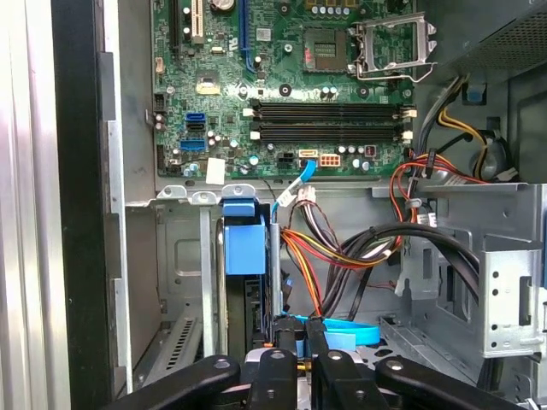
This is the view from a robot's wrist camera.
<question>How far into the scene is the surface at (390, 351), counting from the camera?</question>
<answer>The surface at (390, 351) lies at roughly 29.2 cm from the camera.</answer>
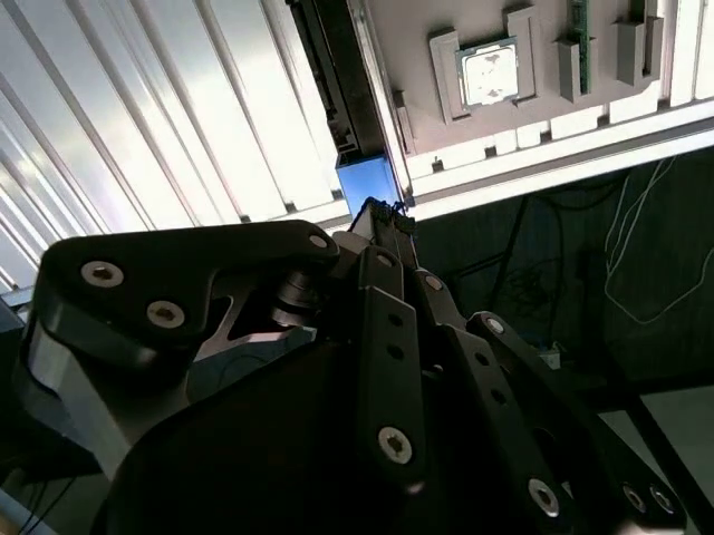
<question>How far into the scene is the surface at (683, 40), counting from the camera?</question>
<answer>The surface at (683, 40) lies at roughly 27.9 cm from the camera.</answer>
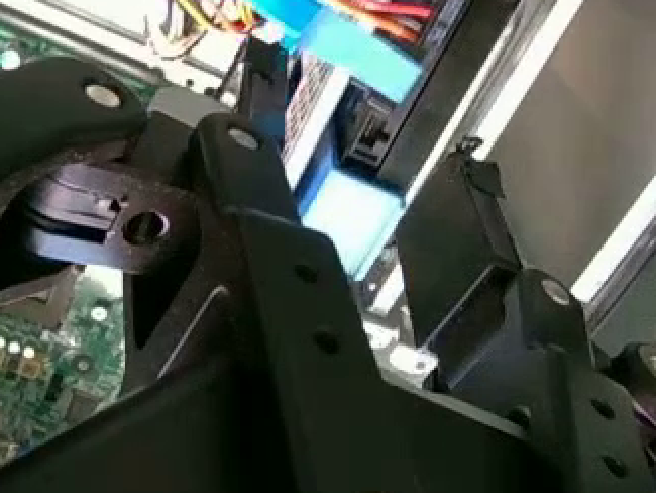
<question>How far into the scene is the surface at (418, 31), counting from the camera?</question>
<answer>The surface at (418, 31) lies at roughly 18.1 cm from the camera.</answer>
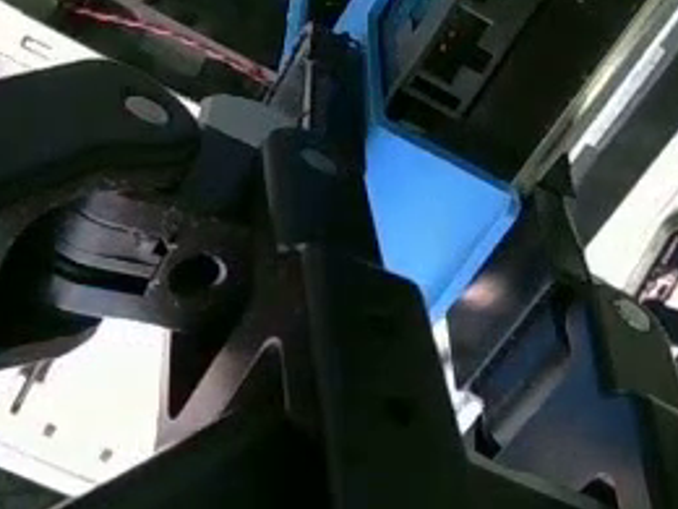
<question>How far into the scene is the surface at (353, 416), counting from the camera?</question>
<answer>The surface at (353, 416) lies at roughly 7.9 cm from the camera.</answer>
